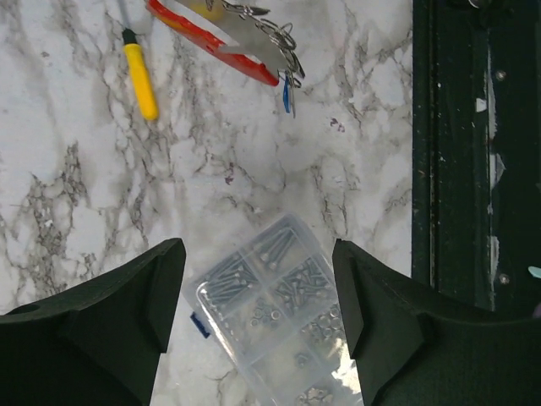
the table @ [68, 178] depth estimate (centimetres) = 35.4
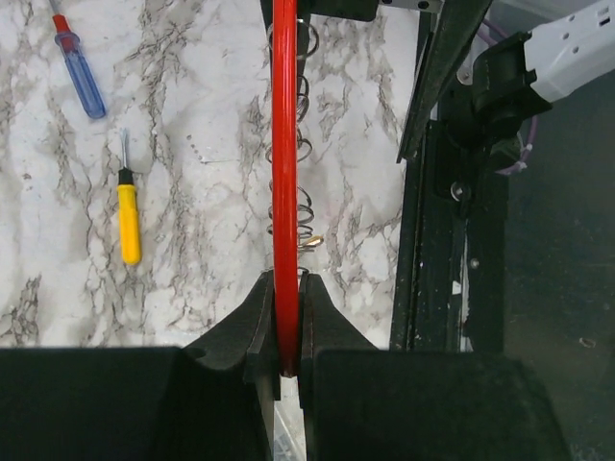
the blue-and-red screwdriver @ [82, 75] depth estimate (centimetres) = 39.9
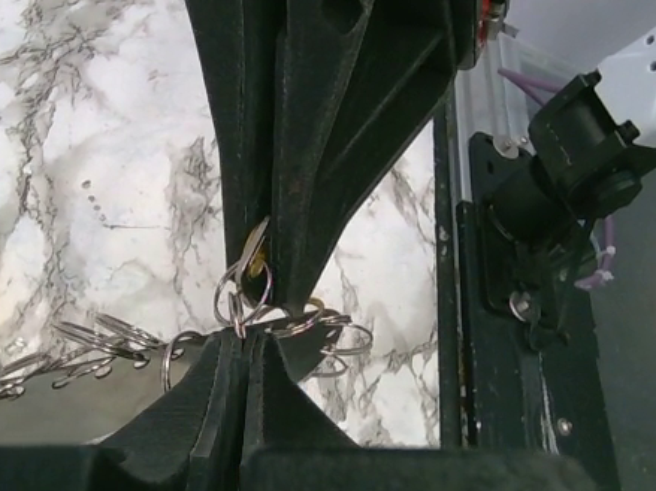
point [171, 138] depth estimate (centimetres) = 43.2
